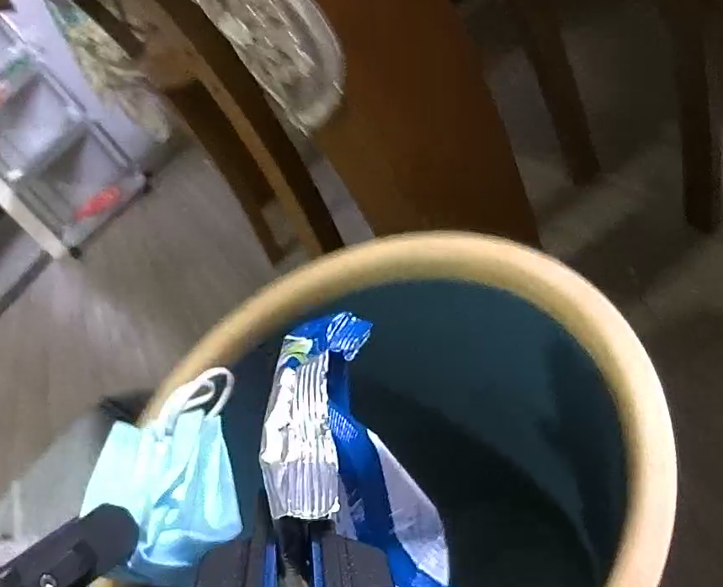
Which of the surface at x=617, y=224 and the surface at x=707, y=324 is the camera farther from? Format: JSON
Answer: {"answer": "surface at x=617, y=224"}
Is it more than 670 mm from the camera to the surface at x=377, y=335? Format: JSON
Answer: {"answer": false}
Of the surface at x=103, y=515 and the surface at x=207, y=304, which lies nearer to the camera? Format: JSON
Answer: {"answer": "surface at x=103, y=515"}
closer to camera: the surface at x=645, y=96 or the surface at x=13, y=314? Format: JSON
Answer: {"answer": "surface at x=645, y=96"}
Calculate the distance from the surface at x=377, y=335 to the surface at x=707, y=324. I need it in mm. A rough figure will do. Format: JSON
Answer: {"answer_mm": 358}
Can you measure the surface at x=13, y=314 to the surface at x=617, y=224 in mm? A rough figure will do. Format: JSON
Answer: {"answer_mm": 1702}
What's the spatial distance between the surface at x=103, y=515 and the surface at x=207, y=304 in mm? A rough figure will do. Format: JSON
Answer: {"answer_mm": 747}
